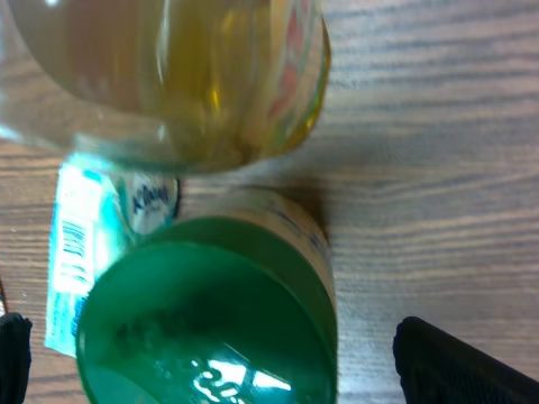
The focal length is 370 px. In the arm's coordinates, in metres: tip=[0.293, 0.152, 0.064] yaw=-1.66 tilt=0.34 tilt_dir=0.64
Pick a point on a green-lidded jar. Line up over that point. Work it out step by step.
Green-lidded jar: pixel (208, 326)
Where the gripper would land: (220, 333)
Error right in the image ≈ 0.000 m
Error up in the image ≈ 0.007 m
Image right, in the arm's axes = (cos(yaw), sin(yaw)) = (cos(-1.66), sin(-1.66)) = (-0.089, -0.996)
Image up, in the arm's axes = (-sin(yaw), cos(yaw)) = (0.996, -0.089)
Move = error right * image right + error up * image up = 0.000 * (-0.089, -0.996) + 0.007 * (0.996, -0.089) = (0.007, -0.001) m
New position = tip + move = (0.293, 0.152) + (0.007, -0.001) = (0.300, 0.151) m
Length of the move = sqrt(0.007^2 + (-0.001)^2) = 0.007 m
Lined up before moving (within 0.02 m)? 0.007 < 0.02, so yes
